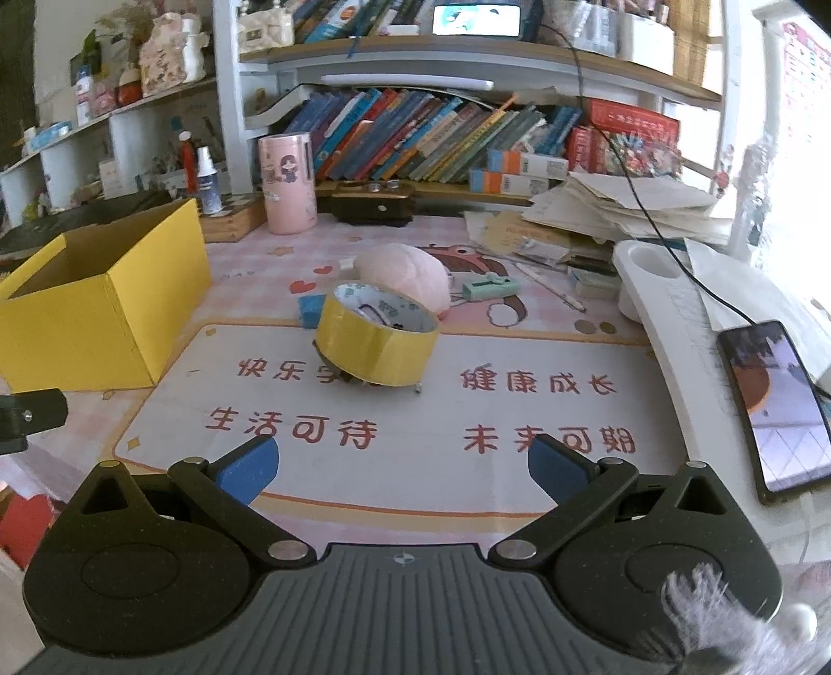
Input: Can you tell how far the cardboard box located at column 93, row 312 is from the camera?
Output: ~9.8in.
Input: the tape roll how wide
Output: ~3.3in.
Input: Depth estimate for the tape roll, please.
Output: ~10.2in.
